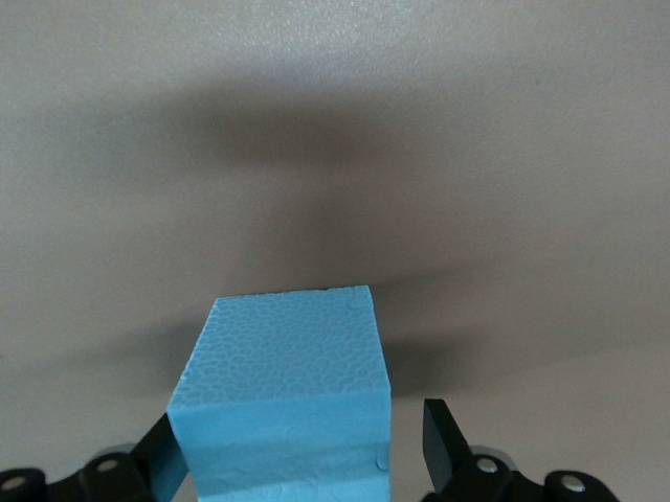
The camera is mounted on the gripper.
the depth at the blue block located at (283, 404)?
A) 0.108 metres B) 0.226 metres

A)

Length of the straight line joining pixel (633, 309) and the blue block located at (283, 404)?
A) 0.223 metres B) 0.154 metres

B)

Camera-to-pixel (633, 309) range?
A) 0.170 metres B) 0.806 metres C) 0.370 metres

A)

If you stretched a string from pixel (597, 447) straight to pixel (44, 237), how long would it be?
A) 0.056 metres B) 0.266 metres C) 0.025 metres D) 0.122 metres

B)

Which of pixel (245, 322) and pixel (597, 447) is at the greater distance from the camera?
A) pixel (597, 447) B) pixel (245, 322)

A)

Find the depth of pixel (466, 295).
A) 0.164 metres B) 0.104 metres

A)

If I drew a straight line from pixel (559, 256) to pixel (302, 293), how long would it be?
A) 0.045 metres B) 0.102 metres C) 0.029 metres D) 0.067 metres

B)

